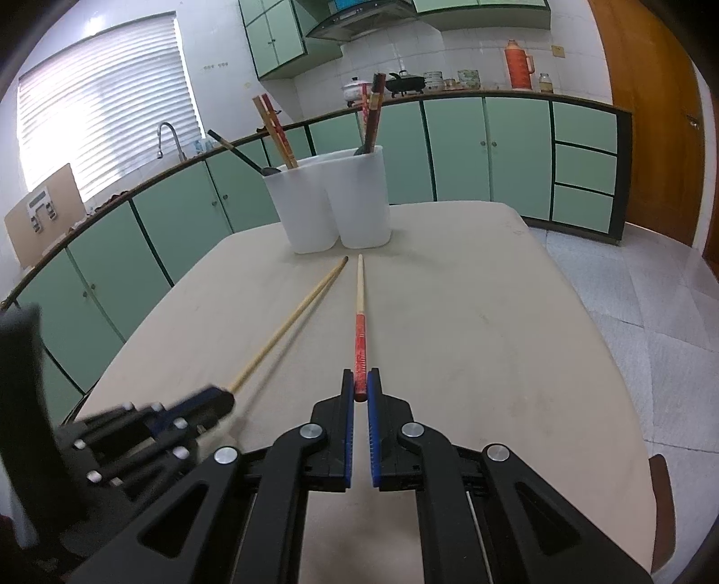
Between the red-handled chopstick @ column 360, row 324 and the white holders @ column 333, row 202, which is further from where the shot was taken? white holders
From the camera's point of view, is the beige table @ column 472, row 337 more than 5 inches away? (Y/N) Y.
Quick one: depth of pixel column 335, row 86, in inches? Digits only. 74.7
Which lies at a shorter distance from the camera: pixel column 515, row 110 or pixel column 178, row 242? pixel column 515, row 110
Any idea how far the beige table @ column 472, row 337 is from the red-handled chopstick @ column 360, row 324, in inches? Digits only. 3.4
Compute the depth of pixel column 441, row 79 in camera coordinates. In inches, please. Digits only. 45.4
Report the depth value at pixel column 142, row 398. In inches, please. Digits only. 8.3
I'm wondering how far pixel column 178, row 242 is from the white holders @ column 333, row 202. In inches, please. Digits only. 54.2
